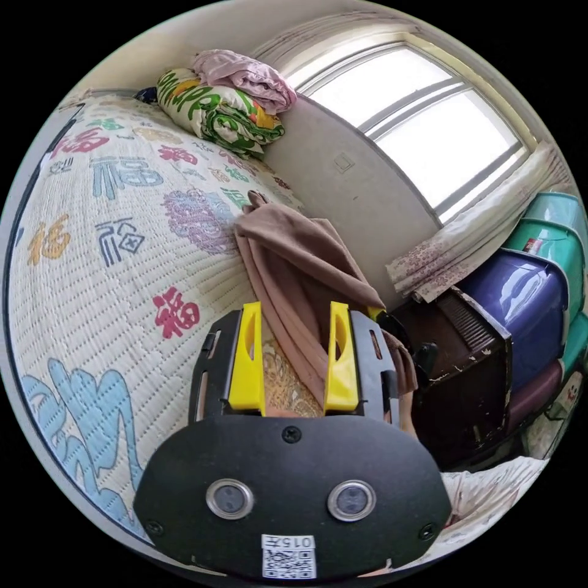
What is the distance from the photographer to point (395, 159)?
2.565 ft

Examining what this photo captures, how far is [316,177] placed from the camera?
820mm

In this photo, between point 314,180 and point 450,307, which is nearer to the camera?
point 450,307

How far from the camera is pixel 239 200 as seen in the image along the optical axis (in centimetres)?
38.8

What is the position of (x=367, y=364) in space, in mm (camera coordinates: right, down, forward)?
(34, 30, 74)

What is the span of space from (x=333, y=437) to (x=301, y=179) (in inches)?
43.15

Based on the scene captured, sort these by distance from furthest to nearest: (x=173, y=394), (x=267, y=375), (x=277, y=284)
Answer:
(x=277, y=284)
(x=267, y=375)
(x=173, y=394)

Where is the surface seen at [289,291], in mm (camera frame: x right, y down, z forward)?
(-10, -13, 241)

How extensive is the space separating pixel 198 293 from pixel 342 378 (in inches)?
6.59

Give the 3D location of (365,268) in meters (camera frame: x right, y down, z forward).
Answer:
(0.377, -0.173, 0.886)

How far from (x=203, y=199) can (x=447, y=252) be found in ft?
2.865

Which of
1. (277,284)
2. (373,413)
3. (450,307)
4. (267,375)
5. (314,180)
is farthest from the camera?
(314,180)

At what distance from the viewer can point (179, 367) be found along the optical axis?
121mm

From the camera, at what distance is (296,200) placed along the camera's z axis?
84.8 centimetres

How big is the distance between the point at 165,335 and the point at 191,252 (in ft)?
0.365

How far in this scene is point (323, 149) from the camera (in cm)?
73.6

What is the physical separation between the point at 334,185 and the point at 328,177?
0.057 m

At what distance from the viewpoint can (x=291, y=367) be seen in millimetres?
210

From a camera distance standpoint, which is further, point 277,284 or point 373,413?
point 277,284

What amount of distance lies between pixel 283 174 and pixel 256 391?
3.731ft

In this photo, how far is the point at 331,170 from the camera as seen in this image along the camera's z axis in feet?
2.538

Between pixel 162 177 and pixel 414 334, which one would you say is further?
pixel 414 334

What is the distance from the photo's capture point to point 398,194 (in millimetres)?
693
